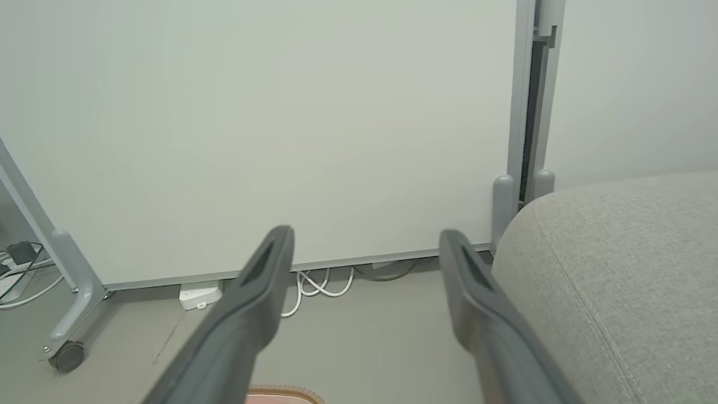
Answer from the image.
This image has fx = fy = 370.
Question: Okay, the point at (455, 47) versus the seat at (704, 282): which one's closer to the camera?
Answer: the seat at (704, 282)

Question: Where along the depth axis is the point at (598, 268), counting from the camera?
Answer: 318 millimetres

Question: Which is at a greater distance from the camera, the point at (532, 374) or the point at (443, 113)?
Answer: the point at (443, 113)

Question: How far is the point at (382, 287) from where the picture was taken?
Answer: 844 millimetres

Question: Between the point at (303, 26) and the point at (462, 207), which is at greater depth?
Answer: the point at (462, 207)

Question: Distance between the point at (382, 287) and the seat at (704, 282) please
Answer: 631 millimetres

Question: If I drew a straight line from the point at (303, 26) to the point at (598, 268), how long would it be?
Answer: 532 millimetres

